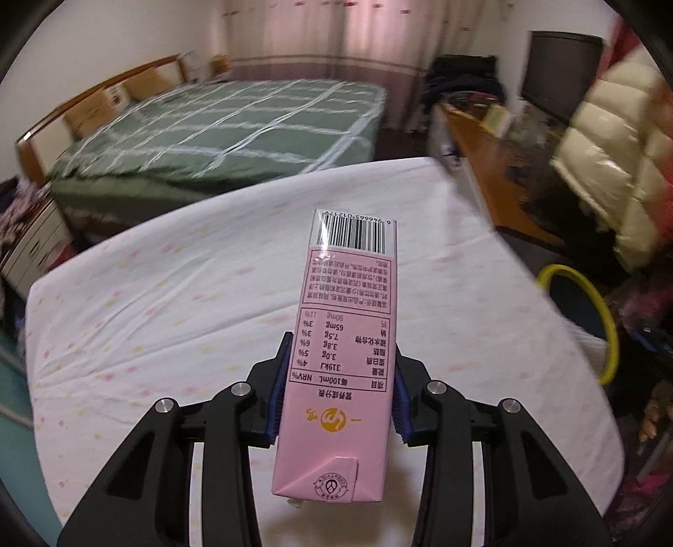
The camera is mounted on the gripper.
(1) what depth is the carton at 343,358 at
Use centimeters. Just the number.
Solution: 8.4
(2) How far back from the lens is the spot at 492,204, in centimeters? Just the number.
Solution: 66.5
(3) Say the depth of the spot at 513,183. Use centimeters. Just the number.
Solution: 78.2
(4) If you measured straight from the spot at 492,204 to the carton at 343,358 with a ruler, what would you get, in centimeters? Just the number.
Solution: 79.7
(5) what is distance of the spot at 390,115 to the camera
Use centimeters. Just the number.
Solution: 228.5
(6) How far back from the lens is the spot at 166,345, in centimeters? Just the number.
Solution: 17.1
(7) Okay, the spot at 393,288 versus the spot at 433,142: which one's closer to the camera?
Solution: spot at 393,288
